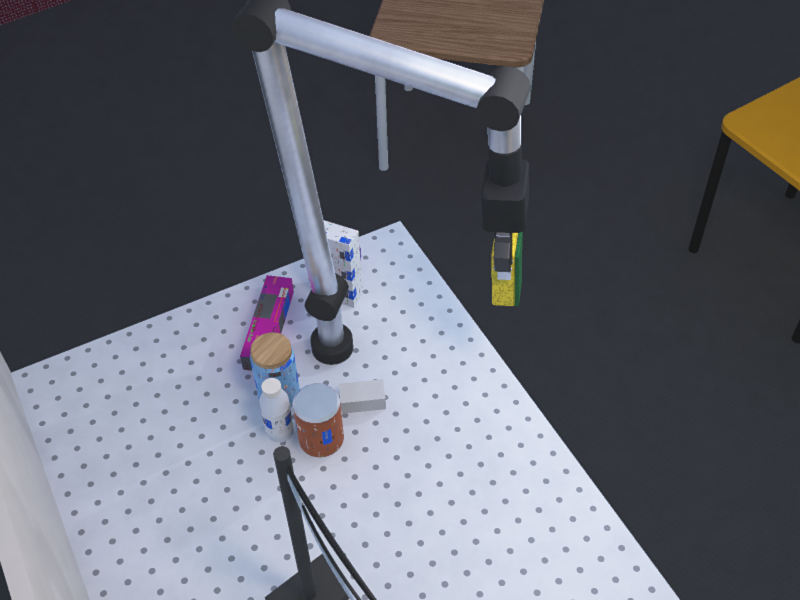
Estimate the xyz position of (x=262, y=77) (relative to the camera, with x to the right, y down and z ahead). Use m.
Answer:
(-0.180, -0.291, 1.358)

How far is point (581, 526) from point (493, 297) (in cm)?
38.5

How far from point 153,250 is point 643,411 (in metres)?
1.41

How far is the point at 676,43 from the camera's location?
137.14 inches

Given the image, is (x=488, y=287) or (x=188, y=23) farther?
(x=188, y=23)

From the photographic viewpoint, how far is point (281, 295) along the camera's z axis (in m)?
1.84

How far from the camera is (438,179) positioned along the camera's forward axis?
3.08 meters

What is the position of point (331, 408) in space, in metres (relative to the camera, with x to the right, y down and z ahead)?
(-0.106, 0.168, 1.604)

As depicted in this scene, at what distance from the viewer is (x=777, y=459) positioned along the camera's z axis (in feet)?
8.04

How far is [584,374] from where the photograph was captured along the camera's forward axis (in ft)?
8.59

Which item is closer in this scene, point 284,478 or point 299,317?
point 284,478

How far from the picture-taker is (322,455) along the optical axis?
5.467 ft

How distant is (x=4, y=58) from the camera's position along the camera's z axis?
11.472 ft

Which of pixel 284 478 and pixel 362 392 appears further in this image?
pixel 362 392

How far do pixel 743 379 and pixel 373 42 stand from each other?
1.67m

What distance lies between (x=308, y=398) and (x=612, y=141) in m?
1.86

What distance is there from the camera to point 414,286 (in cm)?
190.6
